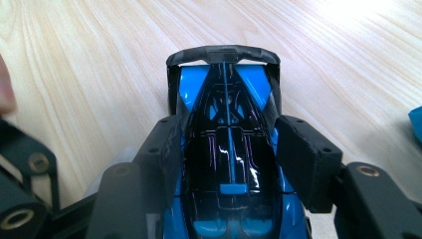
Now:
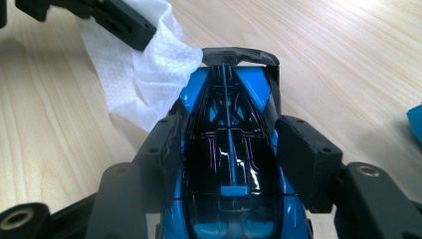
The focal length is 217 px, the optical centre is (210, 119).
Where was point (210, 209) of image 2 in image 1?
[210, 210]
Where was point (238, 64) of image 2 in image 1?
[238, 62]
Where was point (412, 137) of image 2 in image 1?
[413, 138]
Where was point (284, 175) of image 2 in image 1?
[283, 174]
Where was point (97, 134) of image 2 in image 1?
[97, 133]
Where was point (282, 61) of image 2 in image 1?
[283, 59]
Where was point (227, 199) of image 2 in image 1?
[226, 197]
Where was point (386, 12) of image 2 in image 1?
[390, 10]
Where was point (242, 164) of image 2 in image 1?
[241, 162]
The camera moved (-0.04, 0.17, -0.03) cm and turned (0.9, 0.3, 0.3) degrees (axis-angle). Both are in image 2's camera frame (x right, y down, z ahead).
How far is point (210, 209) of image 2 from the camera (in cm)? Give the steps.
Same point in image 1: (210, 210)
Lens distortion: small
Without the rotation = (210, 210) rotated by (-0.9, -0.3, -0.3) degrees = (209, 214)
Disparity in y = 214 - 209 = 5 px, too small to triangulate
Estimated depth: about 7.9 cm
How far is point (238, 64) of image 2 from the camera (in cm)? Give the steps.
Same point in image 1: (238, 62)
Lens distortion: small
Without the rotation = (238, 62) rotated by (-0.9, -0.3, -0.3) degrees = (236, 66)
Disparity in x = 236 - 238 = -2 px, too small to triangulate
Estimated depth: about 12.7 cm
